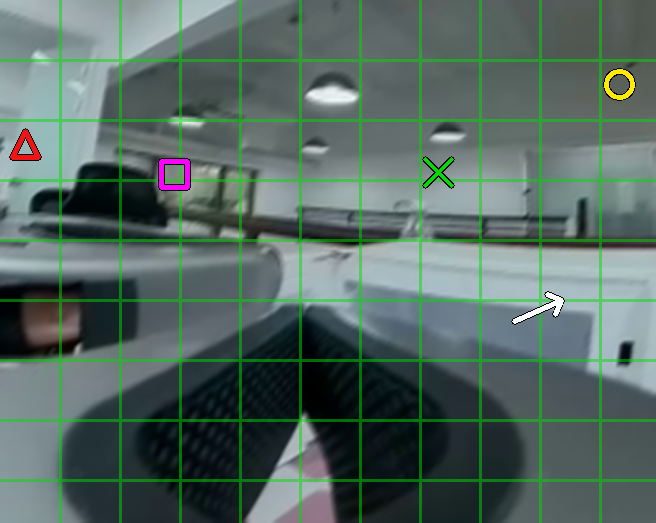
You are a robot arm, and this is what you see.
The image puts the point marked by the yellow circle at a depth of 13.5 feet.
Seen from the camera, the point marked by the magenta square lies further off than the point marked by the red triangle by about 8.3 feet.
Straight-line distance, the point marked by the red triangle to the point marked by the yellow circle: 23.1 feet.
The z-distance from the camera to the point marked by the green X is 18.5 feet.
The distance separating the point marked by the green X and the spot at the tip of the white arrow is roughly 18.6 feet.
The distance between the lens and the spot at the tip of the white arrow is 1.1 feet.
